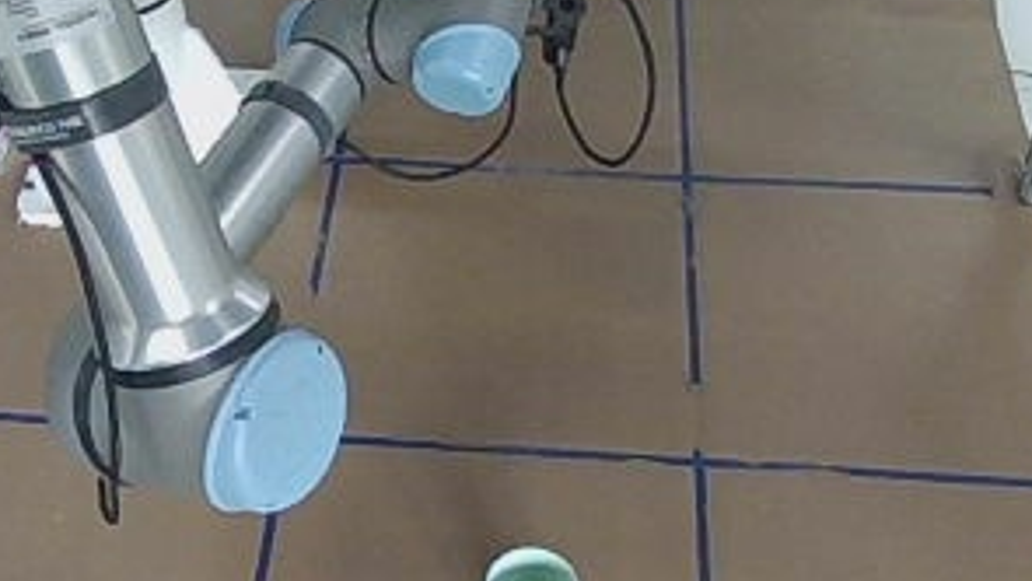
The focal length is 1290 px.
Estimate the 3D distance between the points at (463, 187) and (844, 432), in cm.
50.5
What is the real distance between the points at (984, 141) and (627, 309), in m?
0.51
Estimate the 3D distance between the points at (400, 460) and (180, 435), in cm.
46.7
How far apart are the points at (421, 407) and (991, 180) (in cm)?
71.4
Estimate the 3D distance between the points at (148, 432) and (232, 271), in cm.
11.3
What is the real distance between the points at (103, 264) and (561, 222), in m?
0.77
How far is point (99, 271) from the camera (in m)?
0.75
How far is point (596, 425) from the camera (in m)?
1.26
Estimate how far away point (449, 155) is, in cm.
148.5
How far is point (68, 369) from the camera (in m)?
0.86
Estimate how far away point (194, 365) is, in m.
0.76
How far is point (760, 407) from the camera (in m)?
1.28
